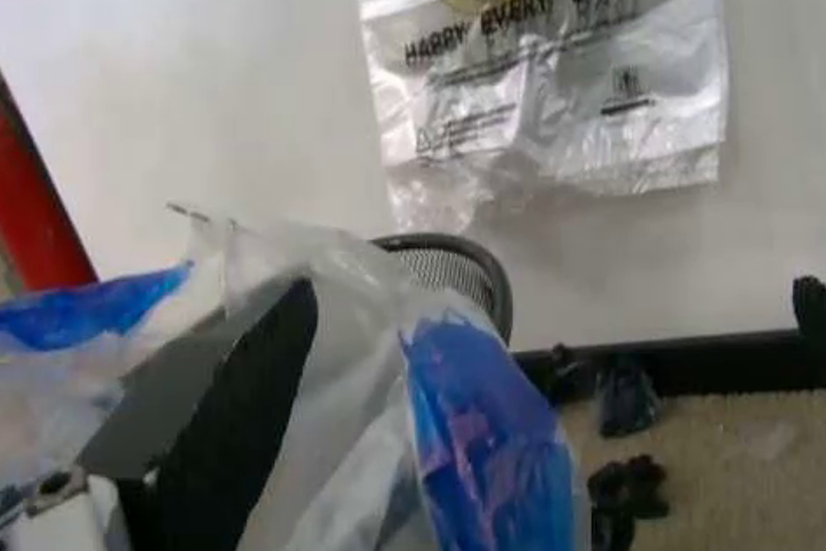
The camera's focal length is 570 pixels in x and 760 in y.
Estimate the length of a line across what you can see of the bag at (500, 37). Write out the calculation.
True size ~ 31.6 cm
Edges: (366, 51), (720, 15)
Apparent size = sqrt((720 - 366)**2 + (51 - 15)**2) = 356 px
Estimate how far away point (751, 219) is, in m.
0.51
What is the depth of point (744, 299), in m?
0.54
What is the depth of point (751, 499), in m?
0.48
